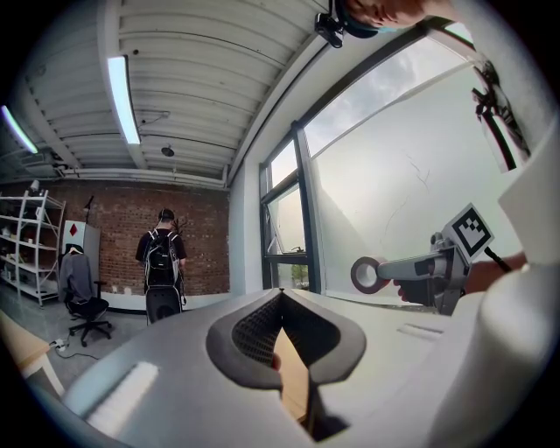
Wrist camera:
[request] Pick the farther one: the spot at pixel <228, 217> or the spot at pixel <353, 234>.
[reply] The spot at pixel <228, 217>
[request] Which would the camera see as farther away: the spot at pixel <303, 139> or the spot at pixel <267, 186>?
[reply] The spot at pixel <267, 186>
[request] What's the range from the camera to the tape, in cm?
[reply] 22 cm
